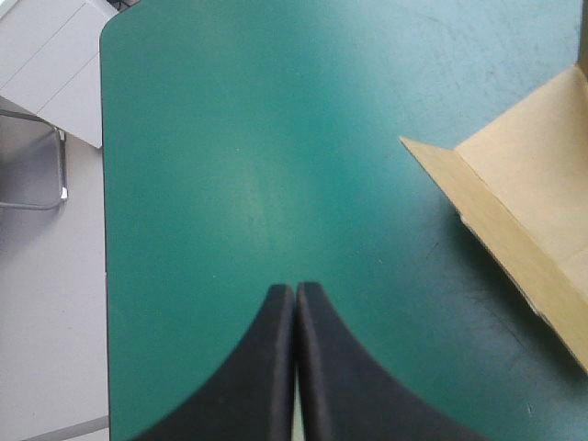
A string stretched from the spot at [82, 115] to the spot at [421, 277] would measure 155.5 cm.
The spot at [228, 129] lies at roughly 47.9 cm from the camera.
Looking through the camera, the spot at [97, 199] is about 176.0 cm away.
